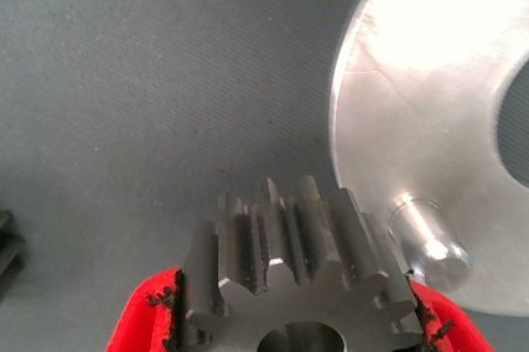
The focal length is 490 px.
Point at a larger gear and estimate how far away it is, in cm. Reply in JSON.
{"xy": [300, 300], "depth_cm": 7.7}
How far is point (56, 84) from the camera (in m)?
0.133
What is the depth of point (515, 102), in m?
0.133
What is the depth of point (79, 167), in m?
0.144
